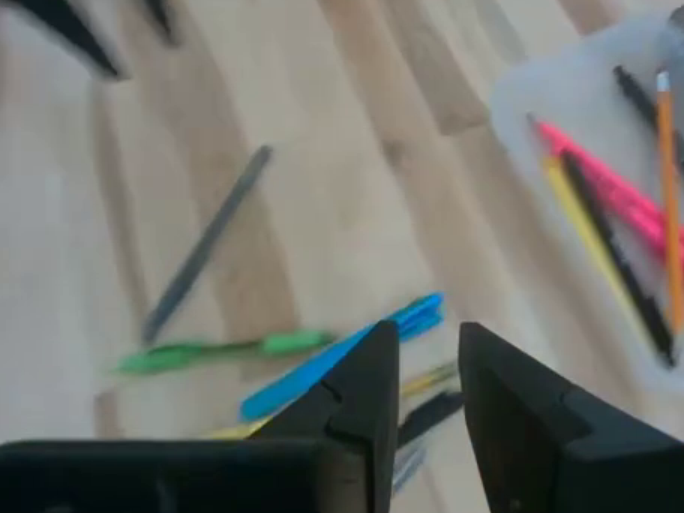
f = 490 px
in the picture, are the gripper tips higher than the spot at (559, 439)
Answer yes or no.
Yes.
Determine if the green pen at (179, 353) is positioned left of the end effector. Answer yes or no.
Yes
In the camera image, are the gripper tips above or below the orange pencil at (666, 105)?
In the camera image, the gripper tips are below the orange pencil at (666, 105).
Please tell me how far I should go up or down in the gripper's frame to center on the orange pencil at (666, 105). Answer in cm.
Go 3.7cm up.
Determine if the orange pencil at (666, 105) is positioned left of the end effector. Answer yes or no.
No
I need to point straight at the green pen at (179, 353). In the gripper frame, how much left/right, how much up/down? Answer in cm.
Go 13.2cm left and 10.2cm down.
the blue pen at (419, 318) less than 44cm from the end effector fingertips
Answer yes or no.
Yes
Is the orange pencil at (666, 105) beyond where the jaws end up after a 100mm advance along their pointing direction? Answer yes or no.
Yes
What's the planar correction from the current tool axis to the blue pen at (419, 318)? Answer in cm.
Shift 1.2cm right and 8.2cm down.
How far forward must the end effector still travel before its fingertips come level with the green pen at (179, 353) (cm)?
It's 15.9cm.
